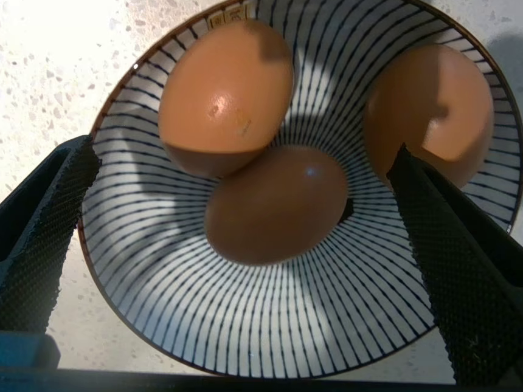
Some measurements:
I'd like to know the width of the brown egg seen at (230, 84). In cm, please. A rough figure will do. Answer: About 4 cm across.
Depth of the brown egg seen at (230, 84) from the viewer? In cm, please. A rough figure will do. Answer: 12 cm.
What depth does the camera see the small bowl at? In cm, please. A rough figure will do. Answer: 21 cm from the camera.
